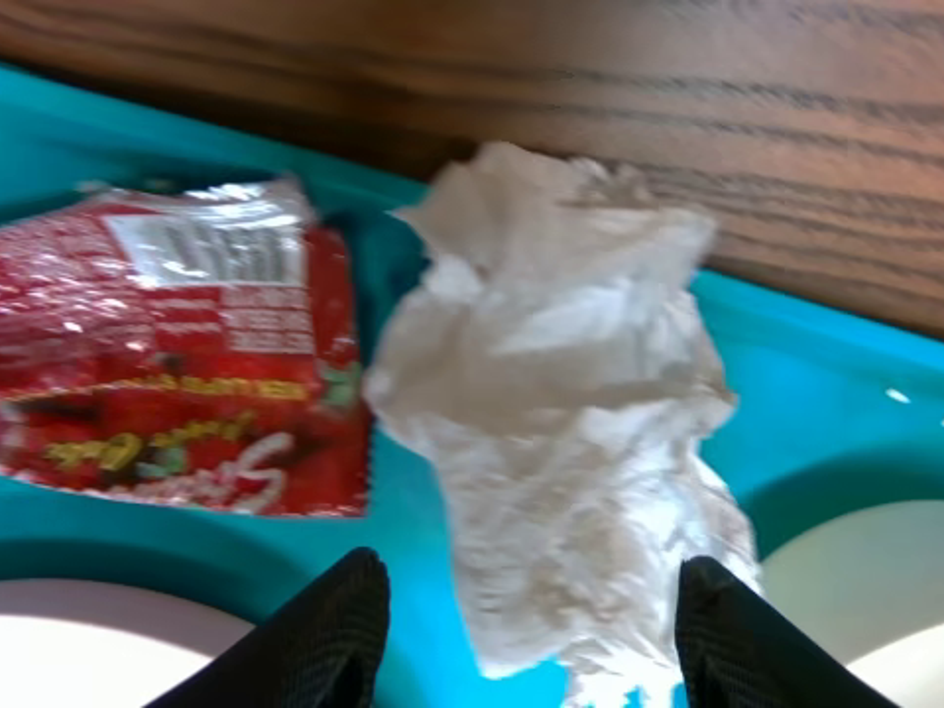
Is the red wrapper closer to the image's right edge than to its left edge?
no
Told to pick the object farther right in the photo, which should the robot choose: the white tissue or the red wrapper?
the white tissue
